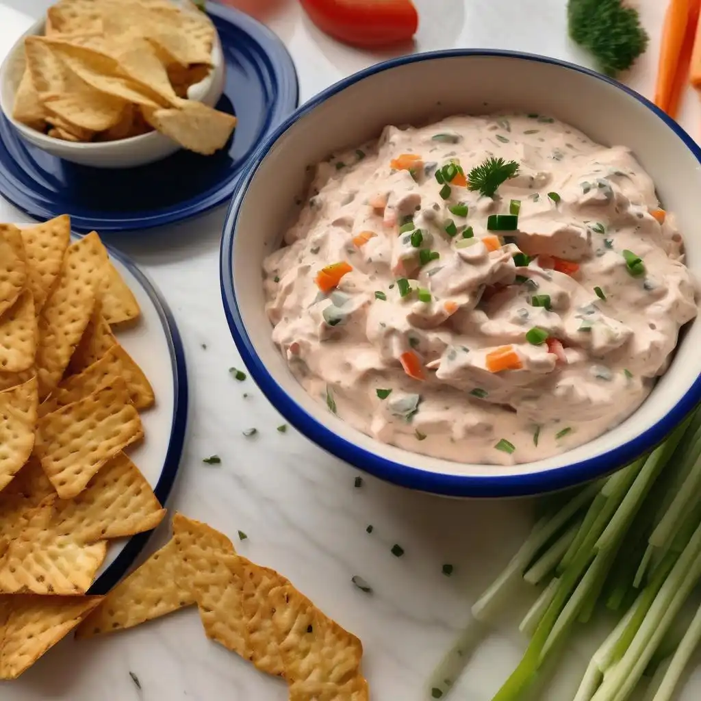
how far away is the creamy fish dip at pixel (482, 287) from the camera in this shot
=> Around 15.0 inches.
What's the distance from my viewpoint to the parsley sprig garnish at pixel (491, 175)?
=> Maybe 15.7 inches.
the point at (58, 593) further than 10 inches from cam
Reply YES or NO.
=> YES
